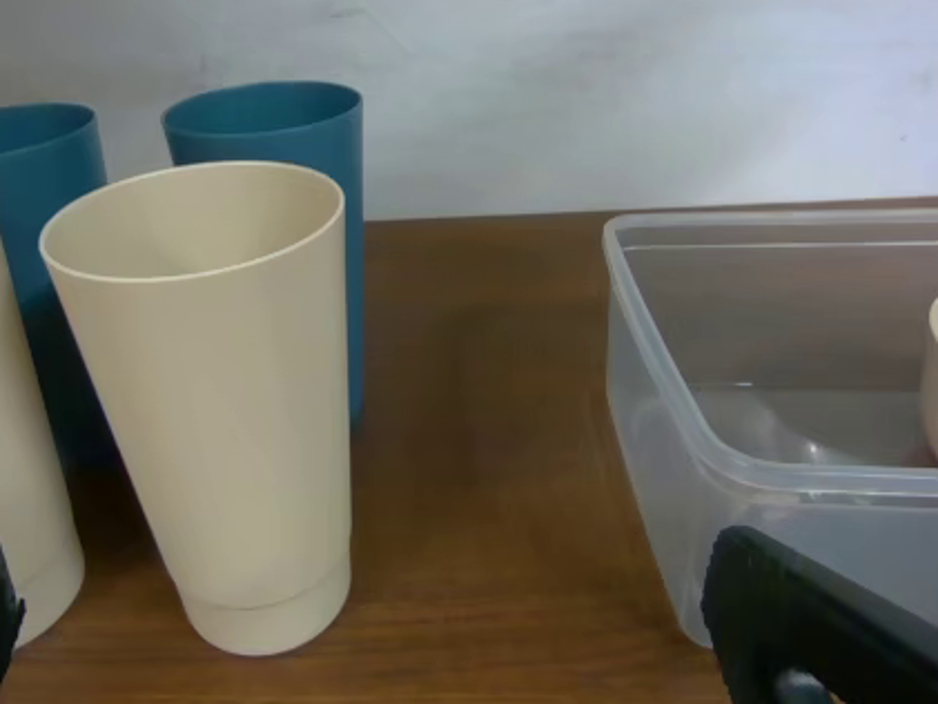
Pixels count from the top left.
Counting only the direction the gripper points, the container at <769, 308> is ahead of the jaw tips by 0.260 m.
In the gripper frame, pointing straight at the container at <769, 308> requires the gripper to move down.
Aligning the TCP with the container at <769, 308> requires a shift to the right.
